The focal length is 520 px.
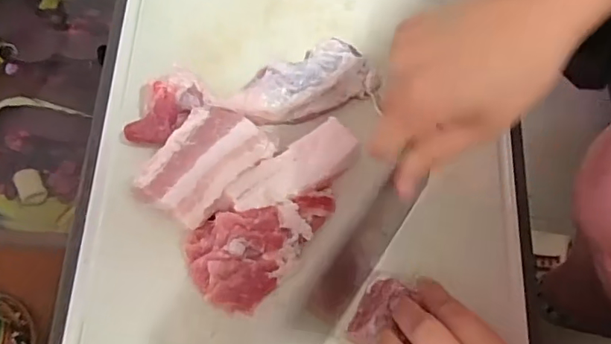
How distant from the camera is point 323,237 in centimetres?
34.2

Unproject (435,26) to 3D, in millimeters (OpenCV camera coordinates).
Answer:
(63, -70, 252)

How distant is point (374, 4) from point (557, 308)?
1.068ft

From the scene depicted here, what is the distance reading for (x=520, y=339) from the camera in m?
0.334

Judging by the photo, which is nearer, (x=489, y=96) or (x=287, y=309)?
(x=489, y=96)

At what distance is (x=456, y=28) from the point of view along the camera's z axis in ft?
0.815

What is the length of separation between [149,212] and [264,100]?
107mm

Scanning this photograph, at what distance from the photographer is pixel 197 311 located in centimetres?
32.7

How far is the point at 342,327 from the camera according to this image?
325mm

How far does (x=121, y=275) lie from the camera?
33.5cm

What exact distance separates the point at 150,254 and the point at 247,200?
0.250ft

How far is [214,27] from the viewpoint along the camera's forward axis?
1.295 feet

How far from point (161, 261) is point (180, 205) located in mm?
47

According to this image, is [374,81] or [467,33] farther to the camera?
[374,81]

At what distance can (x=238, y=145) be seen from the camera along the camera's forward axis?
32.7 centimetres

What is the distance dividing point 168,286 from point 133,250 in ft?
0.109

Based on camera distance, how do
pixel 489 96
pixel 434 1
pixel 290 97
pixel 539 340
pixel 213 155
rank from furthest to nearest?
pixel 539 340 → pixel 434 1 → pixel 290 97 → pixel 213 155 → pixel 489 96

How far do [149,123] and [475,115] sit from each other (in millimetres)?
207

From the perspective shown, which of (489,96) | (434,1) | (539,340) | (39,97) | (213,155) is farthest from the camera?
(539,340)

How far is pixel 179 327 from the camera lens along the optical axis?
32.5 cm

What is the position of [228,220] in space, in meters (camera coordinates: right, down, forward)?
(-0.046, 0.029, 0.312)

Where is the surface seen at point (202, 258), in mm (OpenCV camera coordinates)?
(-63, 53, 319)

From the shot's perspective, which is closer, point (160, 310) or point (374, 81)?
point (160, 310)
